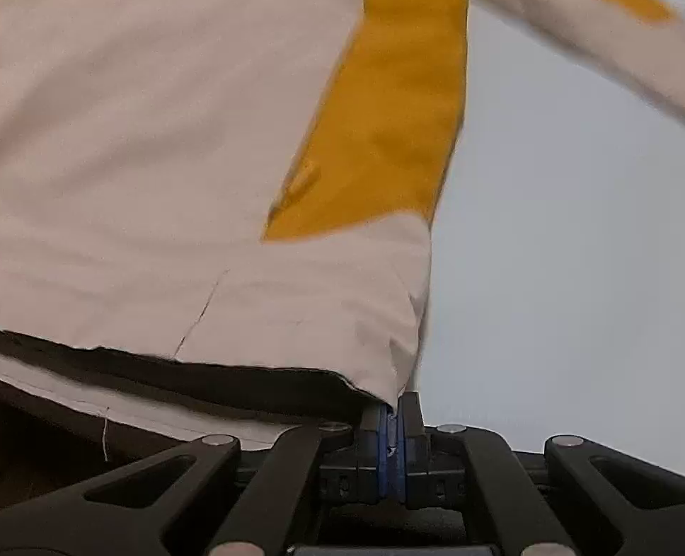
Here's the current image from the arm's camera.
From the viewpoint of this shot, is the surface at <129, 155> under 12 centimeters away? No
Which of the two, the surface at <679, 94> or the surface at <575, 487>, is further from the camera? The surface at <679, 94>
Between the surface at <119, 76> and the surface at <220, 397>, which is nearer the lens? The surface at <220, 397>
how far apart the surface at <575, 487> and the surface at <317, 136> About 22.1 centimeters
Estimate how far from the lens the surface at <317, 136> is. About 26.1 centimeters
What is the distance between the camera and the surface at <516, 233>? About 26.9 centimeters
Measure how far the surface at <129, 155> and the surface at <119, 76> are from each other. About 6.8 centimeters
